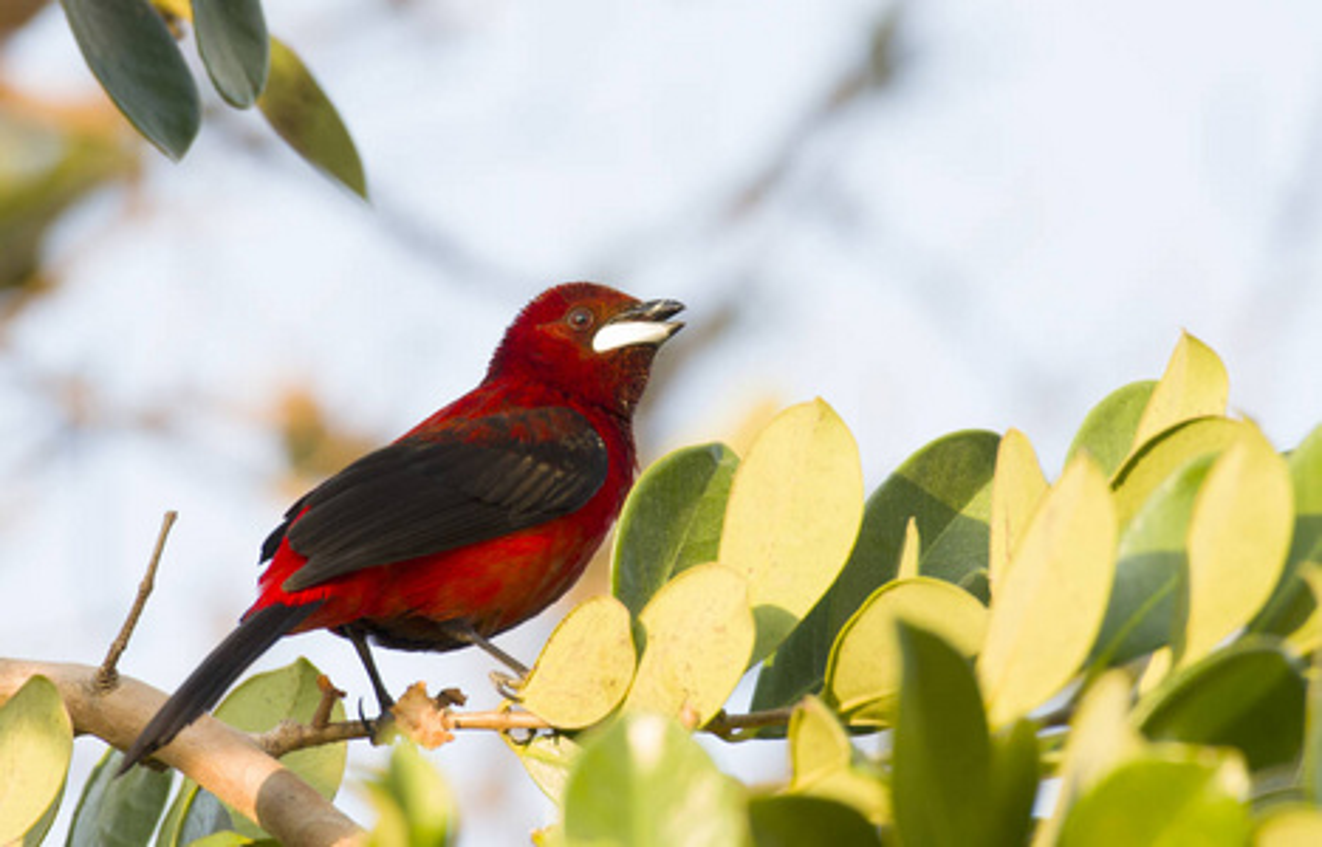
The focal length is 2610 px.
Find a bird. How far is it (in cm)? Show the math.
Location: (459, 503)
Opposite edges: (120, 769), (679, 311)
Size in the image = sqrt((679 - 120)^2 + (769 - 311)^2) = 723 px
Real size ≈ 16.5 cm
Depth = focal length * real size / size in the image = 2610 * 16.5 / 723 = 59.6 cm
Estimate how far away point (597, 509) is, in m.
0.616
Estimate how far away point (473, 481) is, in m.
0.599
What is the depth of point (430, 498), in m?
0.586
